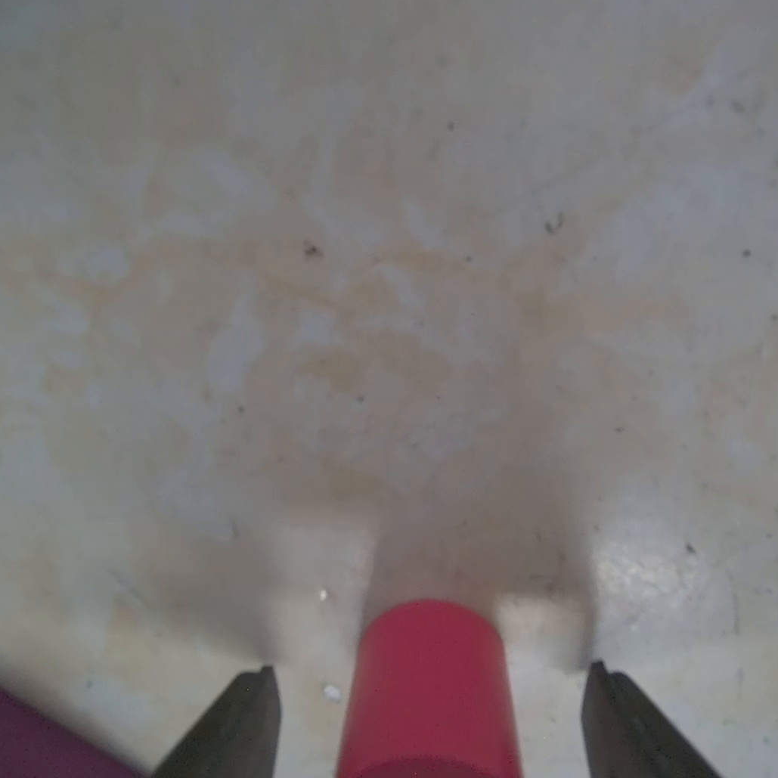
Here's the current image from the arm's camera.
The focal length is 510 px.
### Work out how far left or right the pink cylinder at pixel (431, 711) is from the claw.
right: 0.002 m

